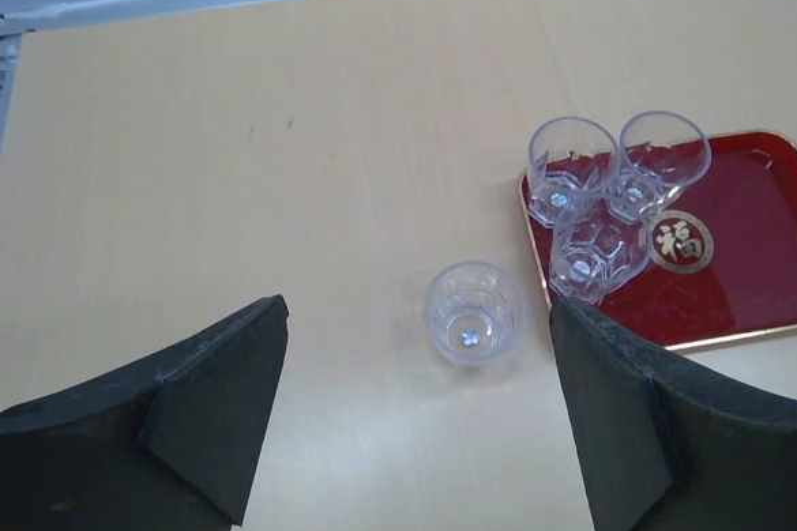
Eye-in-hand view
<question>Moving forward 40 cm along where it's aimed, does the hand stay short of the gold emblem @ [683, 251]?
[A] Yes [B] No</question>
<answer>[B] No</answer>
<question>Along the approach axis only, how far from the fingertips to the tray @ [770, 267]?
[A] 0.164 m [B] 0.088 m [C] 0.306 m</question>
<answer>[A] 0.164 m</answer>
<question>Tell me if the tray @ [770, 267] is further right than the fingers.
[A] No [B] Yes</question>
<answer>[B] Yes</answer>
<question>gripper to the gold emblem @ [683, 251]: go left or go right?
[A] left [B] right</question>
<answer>[B] right</answer>
